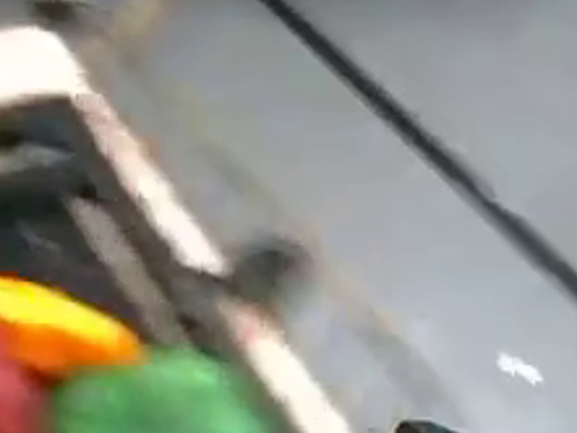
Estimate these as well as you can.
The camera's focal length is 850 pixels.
Input: please estimate depth for the spot at pixel (484,92)
A rough figure will do.
Output: 2.46 m.
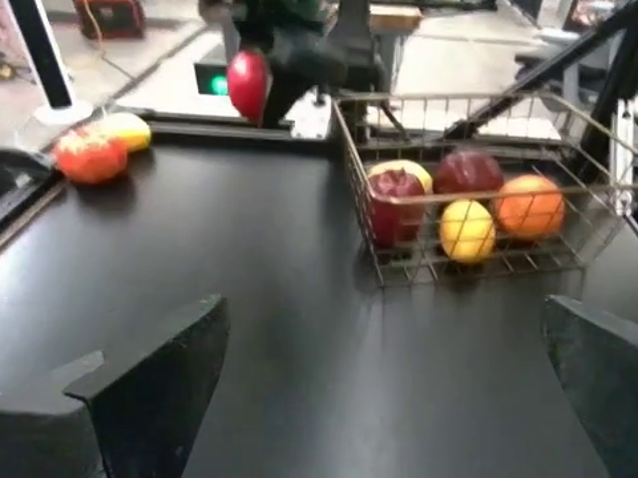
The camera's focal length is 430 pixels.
Input: please estimate depth for the spot at pixel (459,388)
A rough figure will do.
Output: 0.34 m.
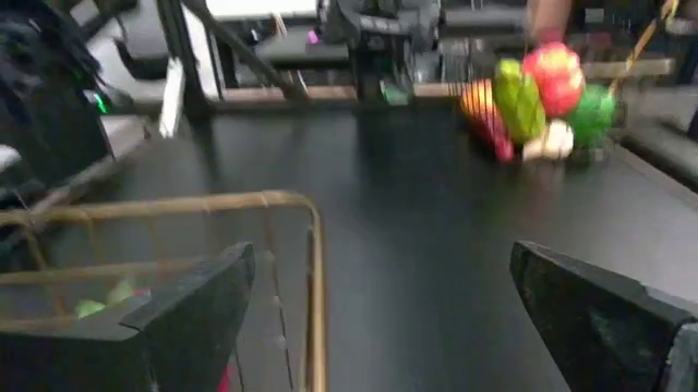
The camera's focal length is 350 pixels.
Input: please estimate depth for the spot at pixel (352,296)
A rough figure will do.
Output: 0.28 m.
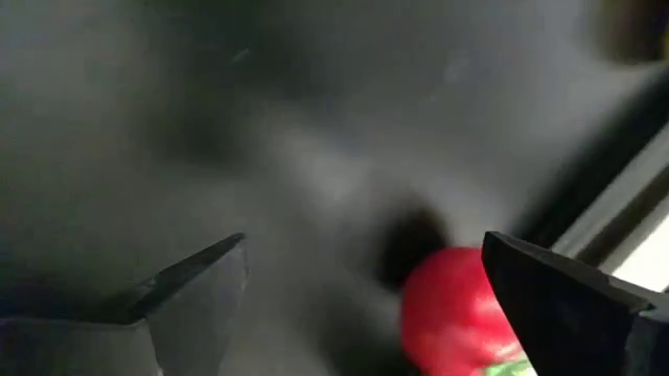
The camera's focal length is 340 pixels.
Input: please estimate depth for the spot at pixel (604,41)
A rough figure will do.
Output: 0.18 m.
